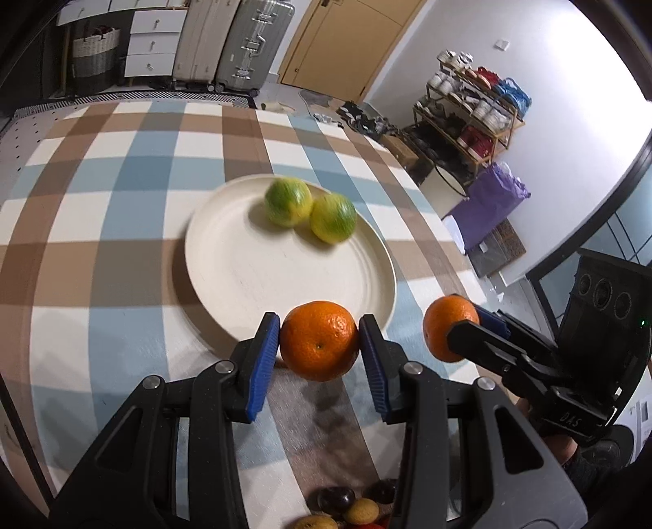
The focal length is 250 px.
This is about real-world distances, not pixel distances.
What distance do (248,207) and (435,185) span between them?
1.243m

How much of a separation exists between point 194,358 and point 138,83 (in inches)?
74.87

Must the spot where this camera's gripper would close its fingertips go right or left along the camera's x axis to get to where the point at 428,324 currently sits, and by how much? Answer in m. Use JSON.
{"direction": "right", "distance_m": 0.066}

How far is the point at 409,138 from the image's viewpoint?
62.18 inches

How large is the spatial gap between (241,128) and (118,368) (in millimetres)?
366

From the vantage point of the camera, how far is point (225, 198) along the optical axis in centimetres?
22.7

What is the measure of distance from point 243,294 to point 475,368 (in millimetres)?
305

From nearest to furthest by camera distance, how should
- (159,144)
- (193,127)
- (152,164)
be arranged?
1. (152,164)
2. (159,144)
3. (193,127)

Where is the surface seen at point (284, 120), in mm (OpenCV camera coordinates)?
(-66, -257, 426)

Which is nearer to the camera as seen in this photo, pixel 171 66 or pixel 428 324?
pixel 428 324

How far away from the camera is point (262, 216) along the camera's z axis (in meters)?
0.254

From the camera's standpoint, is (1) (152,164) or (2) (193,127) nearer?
(1) (152,164)

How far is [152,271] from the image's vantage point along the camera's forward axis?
175 mm

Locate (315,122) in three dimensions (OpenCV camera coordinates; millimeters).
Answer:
(-7, -280, 478)

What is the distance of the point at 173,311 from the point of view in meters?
0.166

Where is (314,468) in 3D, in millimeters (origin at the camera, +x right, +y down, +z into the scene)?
(-4, 160, 136)

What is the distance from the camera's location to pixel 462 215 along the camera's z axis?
130.5cm

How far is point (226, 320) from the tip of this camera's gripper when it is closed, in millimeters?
77

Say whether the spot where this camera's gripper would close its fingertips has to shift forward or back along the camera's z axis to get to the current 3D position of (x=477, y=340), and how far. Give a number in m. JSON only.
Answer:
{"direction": "back", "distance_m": 0.020}

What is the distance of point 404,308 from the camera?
10.65 inches

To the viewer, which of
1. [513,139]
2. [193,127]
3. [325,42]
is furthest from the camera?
[325,42]

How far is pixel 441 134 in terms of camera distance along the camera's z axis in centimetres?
148.6

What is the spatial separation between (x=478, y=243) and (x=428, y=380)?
1.628 metres

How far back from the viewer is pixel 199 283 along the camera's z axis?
0.168 meters

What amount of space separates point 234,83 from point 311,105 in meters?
0.692

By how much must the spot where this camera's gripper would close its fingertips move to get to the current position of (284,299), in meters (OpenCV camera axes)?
(-0.030, 0.004, 0.082)

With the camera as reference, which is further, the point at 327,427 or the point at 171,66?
the point at 171,66
